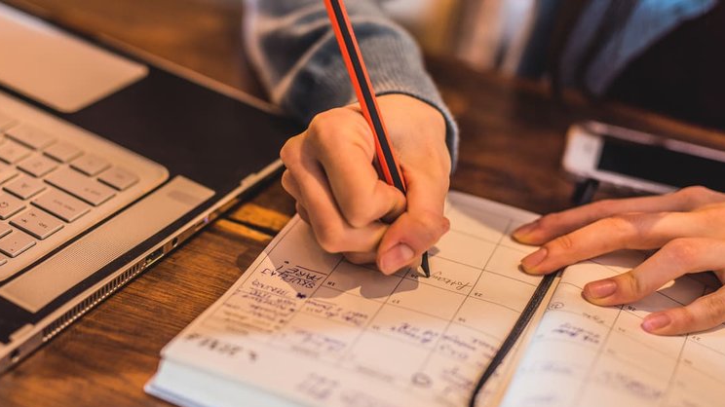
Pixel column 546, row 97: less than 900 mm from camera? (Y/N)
Y.
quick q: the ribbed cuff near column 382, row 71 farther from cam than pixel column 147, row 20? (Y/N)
N.
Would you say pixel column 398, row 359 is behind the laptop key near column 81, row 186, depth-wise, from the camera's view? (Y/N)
N.
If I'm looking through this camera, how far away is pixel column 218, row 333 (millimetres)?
About 436 mm.
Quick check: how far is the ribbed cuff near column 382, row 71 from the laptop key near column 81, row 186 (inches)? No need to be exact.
About 7 in.
